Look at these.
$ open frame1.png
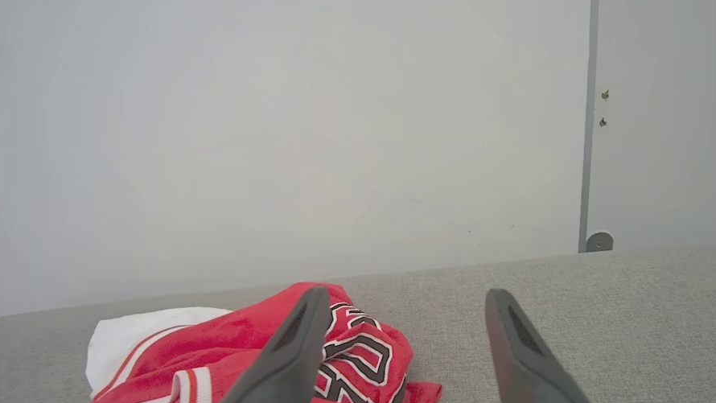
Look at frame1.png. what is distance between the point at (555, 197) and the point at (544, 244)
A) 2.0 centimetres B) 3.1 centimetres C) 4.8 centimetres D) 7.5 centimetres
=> D)
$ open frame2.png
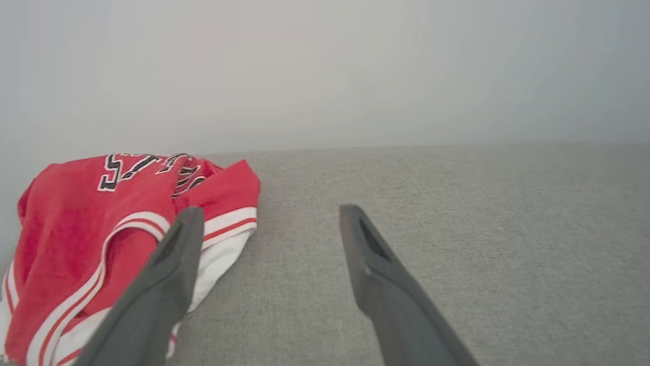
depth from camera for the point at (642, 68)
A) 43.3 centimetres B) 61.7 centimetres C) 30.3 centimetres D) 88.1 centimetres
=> B)
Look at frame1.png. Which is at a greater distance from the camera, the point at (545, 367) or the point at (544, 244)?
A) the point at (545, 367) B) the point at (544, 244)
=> B)
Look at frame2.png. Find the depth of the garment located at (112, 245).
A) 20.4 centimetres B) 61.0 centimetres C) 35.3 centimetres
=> A)
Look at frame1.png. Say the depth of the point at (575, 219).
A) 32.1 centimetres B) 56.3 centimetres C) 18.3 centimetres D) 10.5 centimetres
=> B)
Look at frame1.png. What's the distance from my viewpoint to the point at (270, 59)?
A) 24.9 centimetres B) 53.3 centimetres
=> B)
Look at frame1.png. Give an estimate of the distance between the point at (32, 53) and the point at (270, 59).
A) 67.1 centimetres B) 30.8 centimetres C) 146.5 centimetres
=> B)
